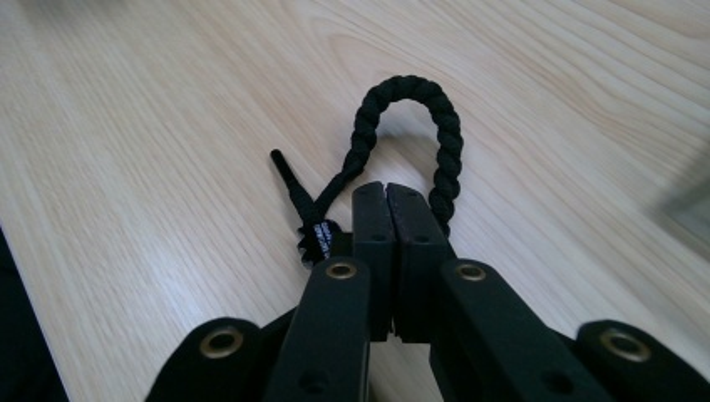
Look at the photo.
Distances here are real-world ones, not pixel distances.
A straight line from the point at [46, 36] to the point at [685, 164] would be 260 mm long.
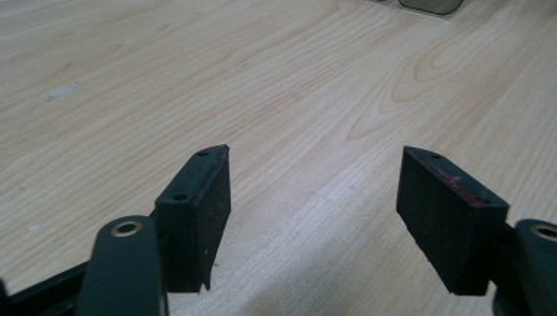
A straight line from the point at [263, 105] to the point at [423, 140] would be 96 mm long.
